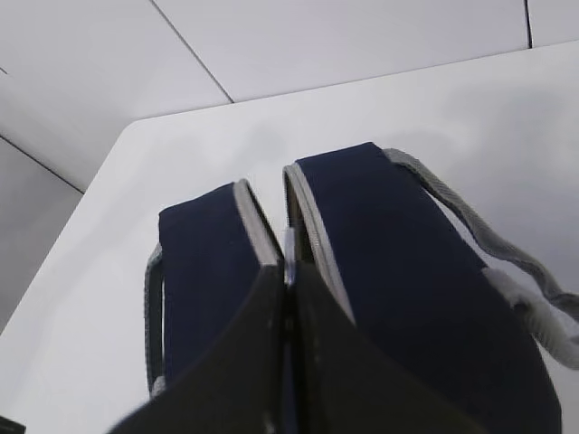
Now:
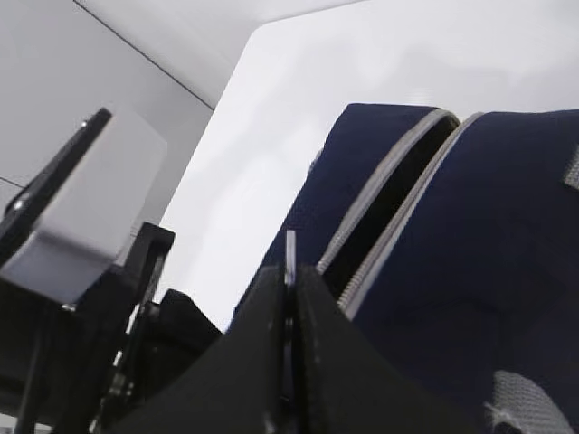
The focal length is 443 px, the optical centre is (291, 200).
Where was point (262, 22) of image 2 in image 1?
[134, 118]
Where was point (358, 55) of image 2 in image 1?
[218, 152]
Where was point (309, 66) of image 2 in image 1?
[174, 161]
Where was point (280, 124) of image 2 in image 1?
[142, 216]
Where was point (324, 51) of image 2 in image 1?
[188, 148]
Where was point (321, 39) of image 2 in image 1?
[186, 136]
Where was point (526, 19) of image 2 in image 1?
[350, 128]
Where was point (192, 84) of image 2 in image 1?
[67, 174]
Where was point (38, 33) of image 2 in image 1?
out of view
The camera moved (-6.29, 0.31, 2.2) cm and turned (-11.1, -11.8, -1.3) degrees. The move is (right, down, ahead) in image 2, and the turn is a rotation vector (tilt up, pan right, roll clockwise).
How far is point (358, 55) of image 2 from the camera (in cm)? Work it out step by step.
In image 1: (218, 152)
Lens distortion: small
Corrected for the turn = (218, 152) rotated by (11.1, 11.8, 1.3) degrees = (311, 62)
Shift in x = 311 - 358 = -47 px
Pixels from centre = 311 - 291 = 20 px
Depth = (focal length * move right - pixels from centre * move ahead) / shift = (443 * (-6.29) - 20 * 2.2) / (-47) = (-2786.47 - 44) / (-47) = -2830.47 / (-47) = 60.2 cm
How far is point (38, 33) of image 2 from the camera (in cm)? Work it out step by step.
In image 1: out of view, so can't triangulate
Estimated depth ~ 93.6 cm
